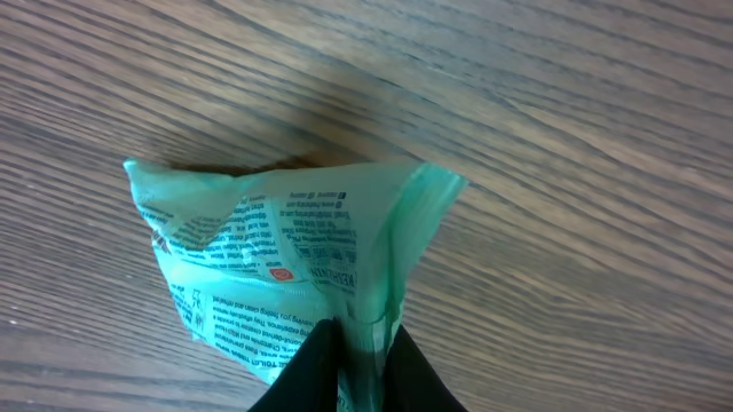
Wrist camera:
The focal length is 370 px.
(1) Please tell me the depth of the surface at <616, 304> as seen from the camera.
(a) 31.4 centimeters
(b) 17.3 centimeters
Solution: b
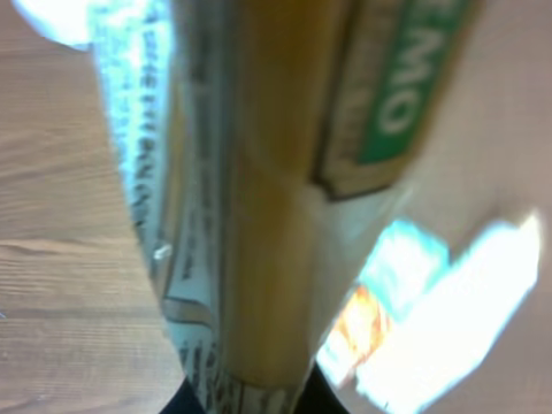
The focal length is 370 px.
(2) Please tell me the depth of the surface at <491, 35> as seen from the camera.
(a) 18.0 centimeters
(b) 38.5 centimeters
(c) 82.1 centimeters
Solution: b
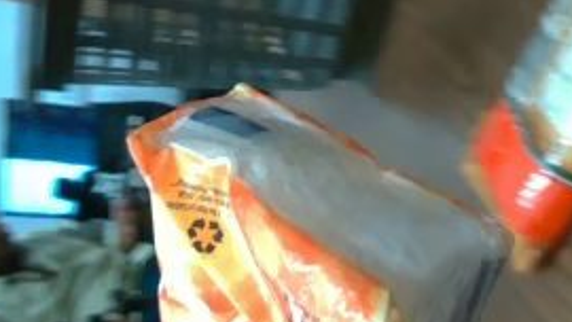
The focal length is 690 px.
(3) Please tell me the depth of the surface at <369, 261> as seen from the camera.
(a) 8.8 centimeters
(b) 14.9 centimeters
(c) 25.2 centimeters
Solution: a
